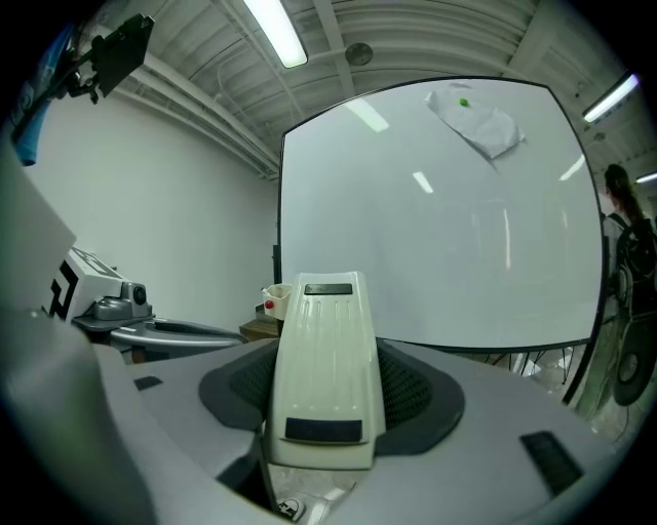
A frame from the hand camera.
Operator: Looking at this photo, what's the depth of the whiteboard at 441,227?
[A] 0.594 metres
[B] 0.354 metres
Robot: B
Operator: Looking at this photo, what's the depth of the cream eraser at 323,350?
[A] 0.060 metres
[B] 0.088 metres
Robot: B
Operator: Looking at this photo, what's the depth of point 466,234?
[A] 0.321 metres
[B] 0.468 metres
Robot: A
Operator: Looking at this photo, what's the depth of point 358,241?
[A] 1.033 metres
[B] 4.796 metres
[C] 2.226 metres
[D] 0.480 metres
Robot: D
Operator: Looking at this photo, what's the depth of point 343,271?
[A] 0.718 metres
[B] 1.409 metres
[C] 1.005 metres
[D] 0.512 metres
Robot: D
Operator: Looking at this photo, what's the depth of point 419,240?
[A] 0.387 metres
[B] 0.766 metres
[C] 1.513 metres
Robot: A
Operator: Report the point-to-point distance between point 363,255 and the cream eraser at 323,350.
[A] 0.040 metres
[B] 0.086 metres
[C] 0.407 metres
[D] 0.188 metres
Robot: C
